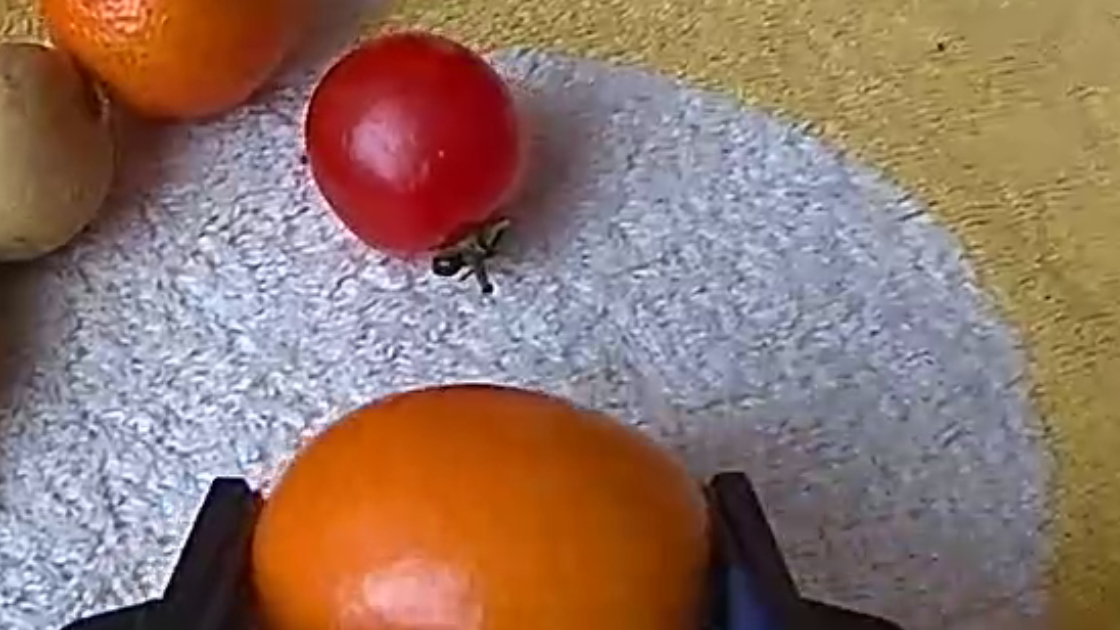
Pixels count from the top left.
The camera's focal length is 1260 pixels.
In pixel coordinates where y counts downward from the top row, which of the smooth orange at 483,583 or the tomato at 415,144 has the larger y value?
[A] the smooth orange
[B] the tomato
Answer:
[A] the smooth orange
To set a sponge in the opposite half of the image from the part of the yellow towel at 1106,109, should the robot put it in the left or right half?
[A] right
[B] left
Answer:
[B] left
